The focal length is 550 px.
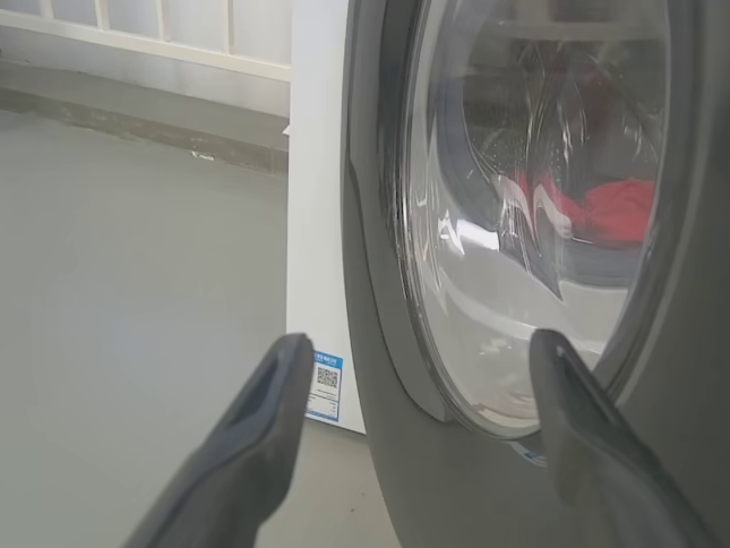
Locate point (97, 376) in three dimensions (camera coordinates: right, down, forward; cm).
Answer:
(-37.2, 14.6, 80.5)

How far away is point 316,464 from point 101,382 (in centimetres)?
33.3

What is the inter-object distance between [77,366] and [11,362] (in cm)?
8.9

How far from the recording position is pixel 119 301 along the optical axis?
3.172 feet

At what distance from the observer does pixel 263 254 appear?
3.747 ft

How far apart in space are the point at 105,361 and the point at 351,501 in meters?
0.427

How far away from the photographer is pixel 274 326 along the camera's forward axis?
0.929 metres

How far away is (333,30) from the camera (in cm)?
48.6

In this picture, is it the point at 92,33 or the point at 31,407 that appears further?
the point at 92,33

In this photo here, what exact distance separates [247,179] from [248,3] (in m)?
0.422

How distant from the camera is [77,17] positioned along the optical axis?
5.124ft

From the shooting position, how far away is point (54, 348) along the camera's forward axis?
854 millimetres

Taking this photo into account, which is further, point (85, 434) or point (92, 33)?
point (92, 33)

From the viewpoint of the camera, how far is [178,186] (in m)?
1.386

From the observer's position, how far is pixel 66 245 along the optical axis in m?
1.112

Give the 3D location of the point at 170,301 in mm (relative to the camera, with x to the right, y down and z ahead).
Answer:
(-326, 50, 972)

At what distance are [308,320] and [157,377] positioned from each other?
298mm

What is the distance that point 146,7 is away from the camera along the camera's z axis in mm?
1488

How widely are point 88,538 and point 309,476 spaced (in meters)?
0.241

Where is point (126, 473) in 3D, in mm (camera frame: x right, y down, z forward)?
(-280, 238, 668)

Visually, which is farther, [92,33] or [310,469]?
[92,33]
